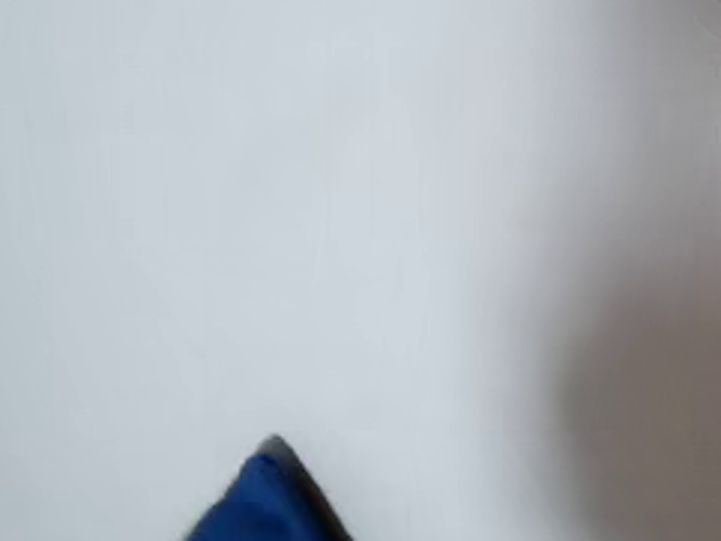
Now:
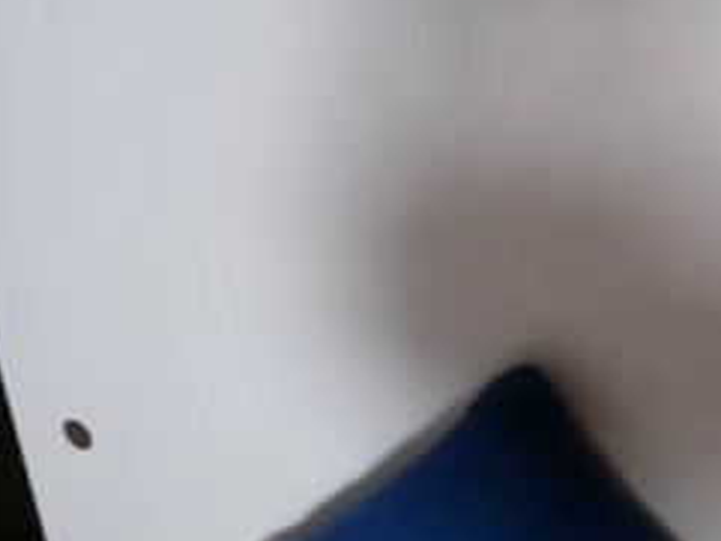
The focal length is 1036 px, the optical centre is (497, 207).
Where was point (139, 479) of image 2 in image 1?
[24, 527]
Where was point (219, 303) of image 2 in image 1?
[48, 365]
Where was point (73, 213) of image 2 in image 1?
out of view
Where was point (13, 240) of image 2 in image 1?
out of view
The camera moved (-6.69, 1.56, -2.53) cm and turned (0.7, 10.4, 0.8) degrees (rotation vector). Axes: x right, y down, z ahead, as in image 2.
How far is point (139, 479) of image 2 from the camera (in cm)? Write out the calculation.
Same point in image 1: (24, 527)
Lens distortion: small
With the camera's turn undone = (24, 527) rotated by (-0.7, -10.4, -0.8) degrees = (-224, 586)
Shift in x = -224 - 139 = -363 px
Pixels from centre = -224 - 497 = -721 px
Depth = (focal length · move right - pixels from centre · move ahead) / shift = (1036 · (-6.69) - (-721) · (-2.53)) / (-363) = (-6930.84 - 1824.13) / (-363) = -8754.97 / (-363) = 24.1 cm
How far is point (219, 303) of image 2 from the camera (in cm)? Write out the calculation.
Same point in image 1: (48, 365)
Lens distortion: small
With the camera's turn undone = (48, 365) rotated by (-0.7, -10.4, -0.8) degrees = (-196, 404)
Shift in x = -196 - 219 = -415 px
Pixels from centre = -196 - 497 = -693 px
Depth = (focal length · move right - pixels from centre · move ahead) / shift = (1036 · (-6.69) - (-693) · (-2.53)) / (-415) = (-6930.84 - 1753.29) / (-415) = -8684.13 / (-415) = 20.9 cm
